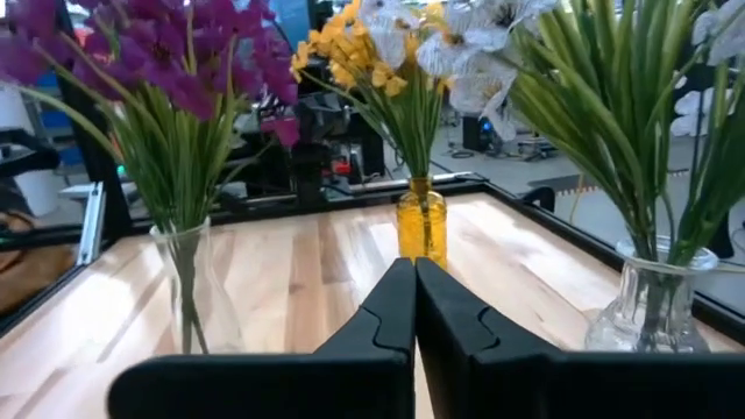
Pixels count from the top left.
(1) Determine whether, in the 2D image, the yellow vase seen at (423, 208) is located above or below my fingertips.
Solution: above
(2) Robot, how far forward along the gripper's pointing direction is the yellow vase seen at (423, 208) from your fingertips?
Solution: 37.8 centimeters
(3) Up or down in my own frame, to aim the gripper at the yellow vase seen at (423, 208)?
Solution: down
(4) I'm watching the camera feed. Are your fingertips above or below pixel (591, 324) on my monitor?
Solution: above
